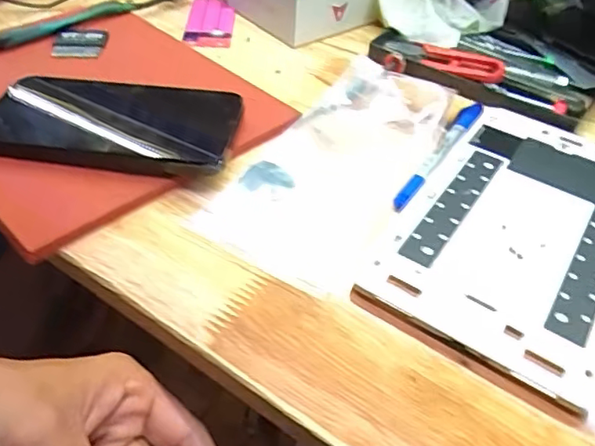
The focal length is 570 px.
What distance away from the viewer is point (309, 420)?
9.60 inches

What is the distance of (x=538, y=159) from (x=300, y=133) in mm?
160

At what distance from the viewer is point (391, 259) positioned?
30.4 centimetres

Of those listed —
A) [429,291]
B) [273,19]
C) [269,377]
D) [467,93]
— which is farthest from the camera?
[273,19]

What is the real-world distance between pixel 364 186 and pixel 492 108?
0.434ft

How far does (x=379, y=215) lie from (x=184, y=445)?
0.158 m

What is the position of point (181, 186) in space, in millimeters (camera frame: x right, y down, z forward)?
(-70, -23, 340)

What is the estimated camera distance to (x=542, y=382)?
258 mm

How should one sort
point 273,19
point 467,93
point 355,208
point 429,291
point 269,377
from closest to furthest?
point 269,377
point 429,291
point 355,208
point 467,93
point 273,19

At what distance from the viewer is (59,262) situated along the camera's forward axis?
0.300 metres

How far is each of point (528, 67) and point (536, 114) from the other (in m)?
0.062

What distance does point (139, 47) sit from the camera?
447 millimetres

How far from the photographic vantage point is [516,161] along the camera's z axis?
0.363 meters

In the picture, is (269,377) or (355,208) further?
(355,208)

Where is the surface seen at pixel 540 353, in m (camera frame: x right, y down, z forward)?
(0.114, 0.060, 0.267)

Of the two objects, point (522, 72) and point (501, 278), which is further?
point (522, 72)

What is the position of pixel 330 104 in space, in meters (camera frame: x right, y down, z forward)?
(0.024, -0.086, 0.405)

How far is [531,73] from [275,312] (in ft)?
0.946

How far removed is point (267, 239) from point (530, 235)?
14.7 centimetres

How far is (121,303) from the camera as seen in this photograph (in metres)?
0.286

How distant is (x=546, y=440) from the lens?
0.789ft

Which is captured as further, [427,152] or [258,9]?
[258,9]

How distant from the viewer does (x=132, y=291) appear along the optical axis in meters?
0.285
